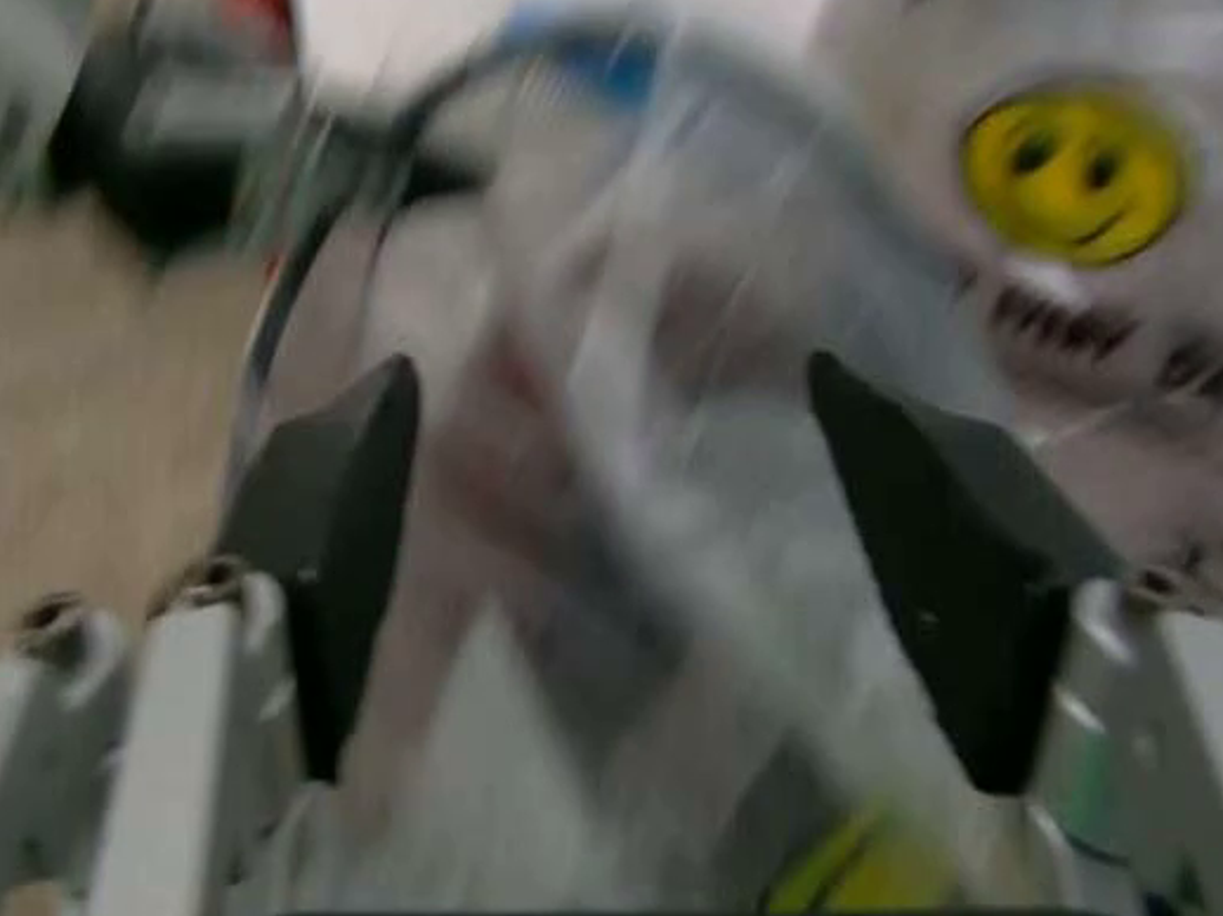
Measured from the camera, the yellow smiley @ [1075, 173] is 36.8 cm away.
